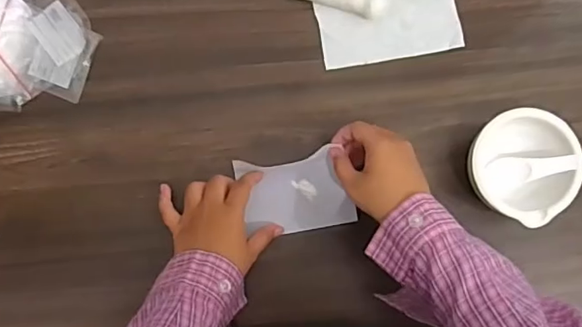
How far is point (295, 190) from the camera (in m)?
0.488
